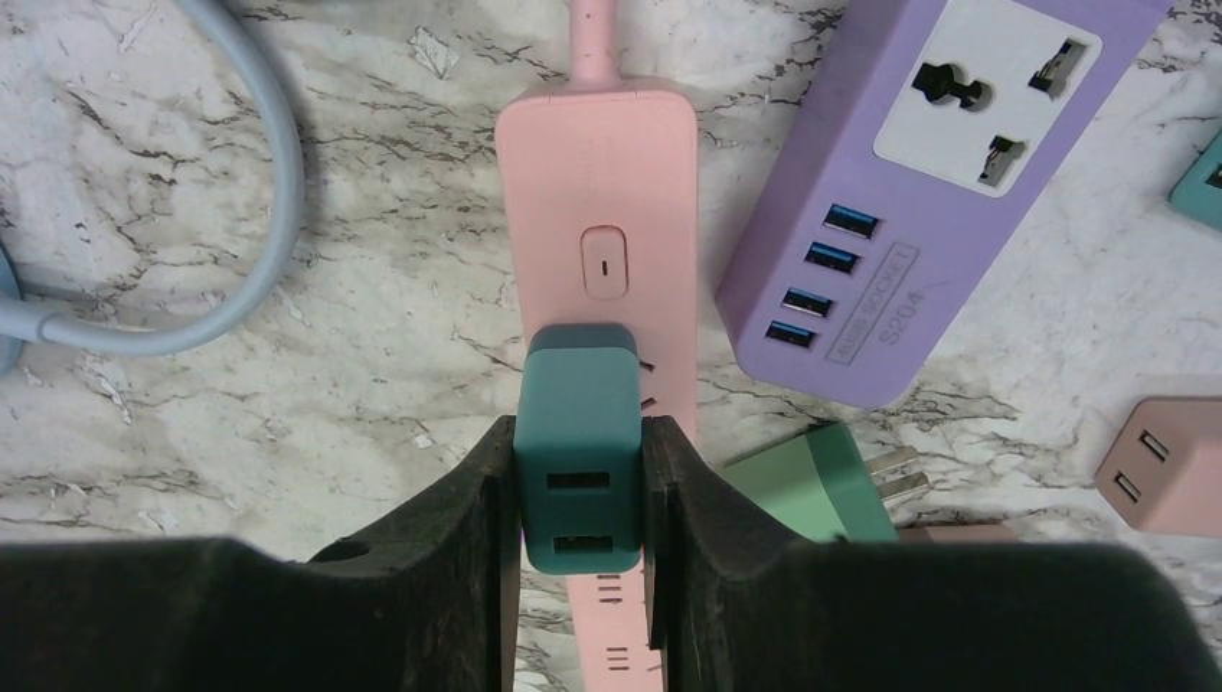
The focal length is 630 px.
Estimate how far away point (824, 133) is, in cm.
13.7
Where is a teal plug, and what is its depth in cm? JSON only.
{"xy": [578, 407], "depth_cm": 13.0}
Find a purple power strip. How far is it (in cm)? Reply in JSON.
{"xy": [842, 302], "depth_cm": 15.1}
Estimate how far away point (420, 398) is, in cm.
20.4
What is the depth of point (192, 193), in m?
0.167
